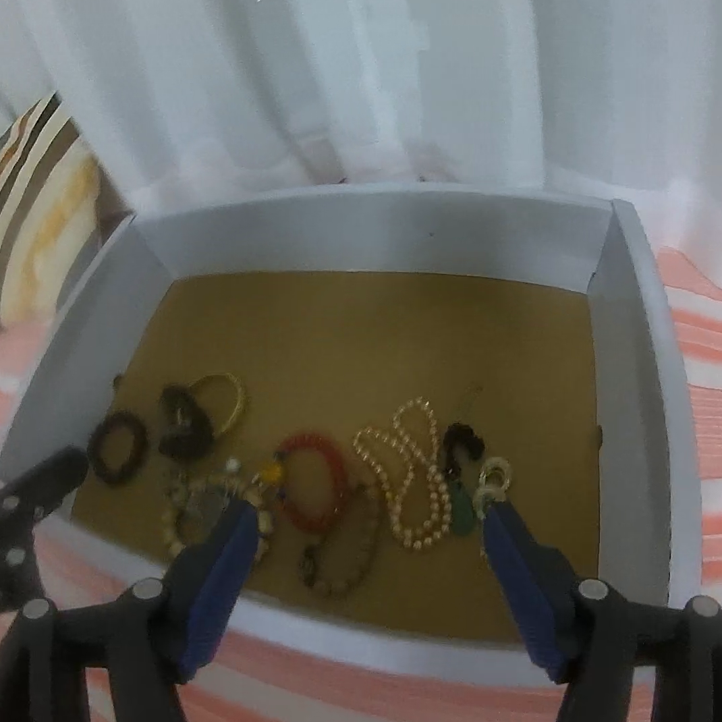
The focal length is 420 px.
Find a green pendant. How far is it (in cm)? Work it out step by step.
Position in the image: (461, 498)
Edges: (460, 481), (463, 535)
Span in the image = √((463 - 460)² + (535 - 481)²) = 54 px
Real span ≈ 3.5 cm
Distance = focal length × real span / span in the image = 420 × 3.5 / 54 = 27.2 cm
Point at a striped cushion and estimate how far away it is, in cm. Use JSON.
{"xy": [44, 237], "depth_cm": 40.2}
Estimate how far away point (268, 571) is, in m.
0.258
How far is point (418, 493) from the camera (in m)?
0.271
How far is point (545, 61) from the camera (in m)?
0.212
